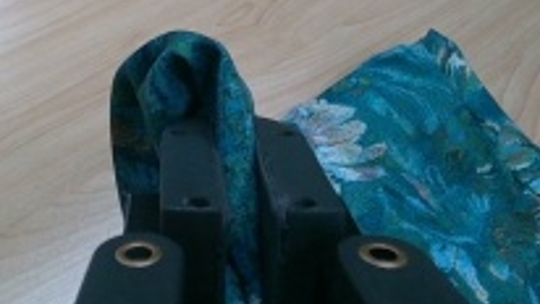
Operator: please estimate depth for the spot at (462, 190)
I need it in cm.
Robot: 30.4 centimeters
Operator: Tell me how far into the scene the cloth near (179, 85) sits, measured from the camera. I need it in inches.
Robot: 4.1 inches
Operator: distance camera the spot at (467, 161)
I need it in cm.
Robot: 31.3 centimeters
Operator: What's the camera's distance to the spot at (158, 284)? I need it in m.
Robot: 0.065 meters
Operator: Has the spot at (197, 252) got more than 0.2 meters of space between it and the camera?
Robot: nope
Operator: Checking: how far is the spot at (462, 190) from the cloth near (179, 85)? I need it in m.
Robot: 0.231 meters
